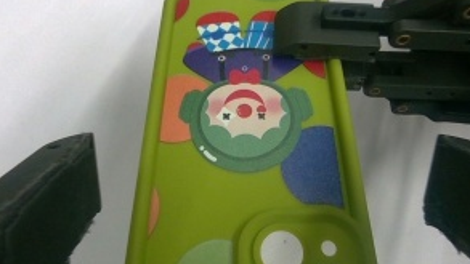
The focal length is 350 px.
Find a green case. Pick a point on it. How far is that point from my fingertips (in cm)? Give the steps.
Where the fingertips would meet: at (260, 148), depth ≈ 11.4 cm
Green case: at (251, 239), depth ≈ 11.0 cm
Forward = object depth − fingertip depth = 11.0 − 11.4 = -0.4 cm
Right of the fingertips ≈ -0.3 cm
Down from the fingertips ≈ 2.9 cm
Distance = √(forward² + right² + down²) = √((-0.4)² + (-0.3)² + 2.9²) = 2.9 cm
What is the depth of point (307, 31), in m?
0.133
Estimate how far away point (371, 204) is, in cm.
21.7
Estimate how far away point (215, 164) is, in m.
0.123
